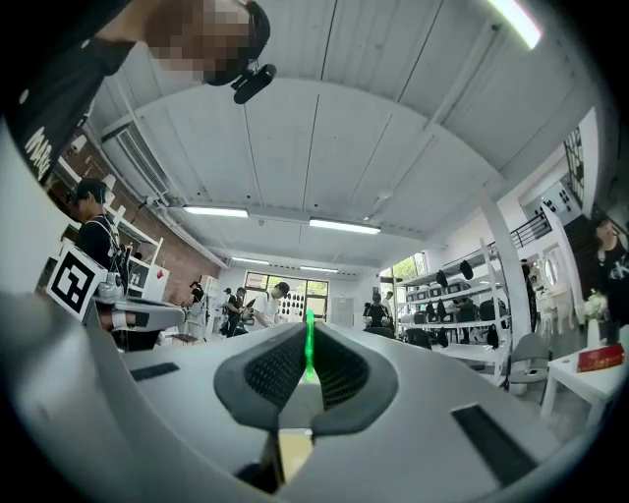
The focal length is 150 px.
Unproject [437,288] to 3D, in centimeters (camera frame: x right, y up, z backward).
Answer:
(215.2, -68.3, -205.1)

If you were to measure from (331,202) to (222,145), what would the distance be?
6.036 feet

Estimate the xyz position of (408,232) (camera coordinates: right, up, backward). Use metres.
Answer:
(2.089, 0.357, -2.888)

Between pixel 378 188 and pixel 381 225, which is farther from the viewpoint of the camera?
pixel 381 225

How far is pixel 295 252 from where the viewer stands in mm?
4472

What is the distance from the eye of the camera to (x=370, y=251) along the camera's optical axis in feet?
12.928

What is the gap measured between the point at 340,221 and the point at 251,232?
2.354 meters

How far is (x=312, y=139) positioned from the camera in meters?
1.462

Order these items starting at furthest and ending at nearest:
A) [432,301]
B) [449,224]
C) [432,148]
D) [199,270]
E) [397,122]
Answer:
[199,270] > [449,224] > [432,301] > [432,148] > [397,122]

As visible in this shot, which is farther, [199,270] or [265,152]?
[199,270]

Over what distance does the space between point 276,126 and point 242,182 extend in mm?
1115

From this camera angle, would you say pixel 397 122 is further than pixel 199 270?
No

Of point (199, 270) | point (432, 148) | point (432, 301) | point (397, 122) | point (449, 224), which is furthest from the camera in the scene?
point (199, 270)

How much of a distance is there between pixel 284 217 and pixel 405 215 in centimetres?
226.5

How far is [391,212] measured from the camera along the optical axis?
248.3cm

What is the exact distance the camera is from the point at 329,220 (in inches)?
89.64

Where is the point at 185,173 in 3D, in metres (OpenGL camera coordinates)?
(-2.144, 1.272, -1.874)

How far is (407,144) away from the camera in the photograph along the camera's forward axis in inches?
52.39

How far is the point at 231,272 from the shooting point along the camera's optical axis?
204.27 inches

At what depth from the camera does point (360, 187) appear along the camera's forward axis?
6.722ft

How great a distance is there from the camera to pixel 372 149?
148.9 cm

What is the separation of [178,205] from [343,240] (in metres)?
3.805

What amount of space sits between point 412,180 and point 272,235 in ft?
10.226
